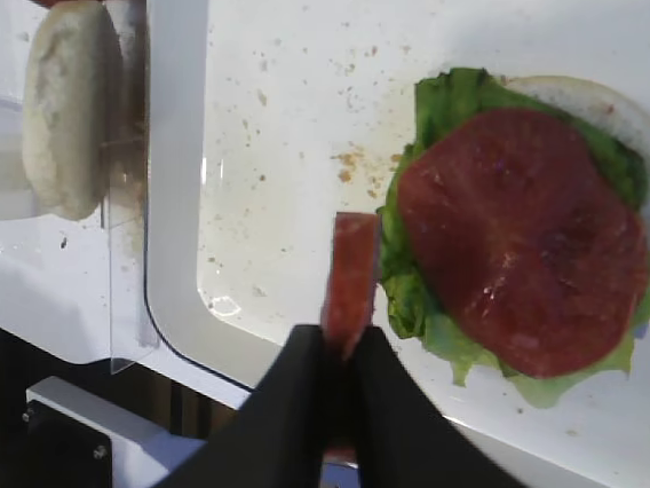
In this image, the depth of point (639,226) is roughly 156 millimeters.
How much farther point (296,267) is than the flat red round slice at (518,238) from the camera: 81 millimeters.
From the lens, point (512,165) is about 164 millimeters away.
